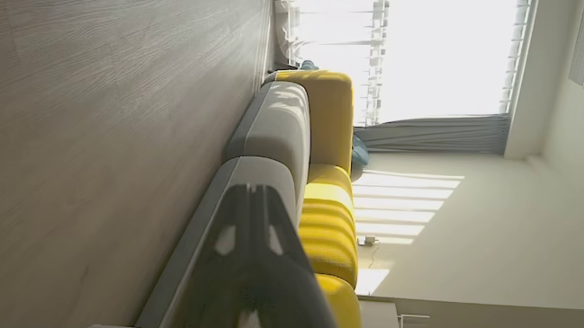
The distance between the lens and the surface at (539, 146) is 431 cm.
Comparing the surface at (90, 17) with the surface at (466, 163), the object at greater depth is the surface at (466, 163).
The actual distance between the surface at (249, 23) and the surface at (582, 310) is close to 251 cm.
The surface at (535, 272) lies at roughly 279 cm from the camera.
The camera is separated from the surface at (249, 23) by 265 cm.
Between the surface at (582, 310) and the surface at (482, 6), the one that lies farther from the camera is the surface at (482, 6).
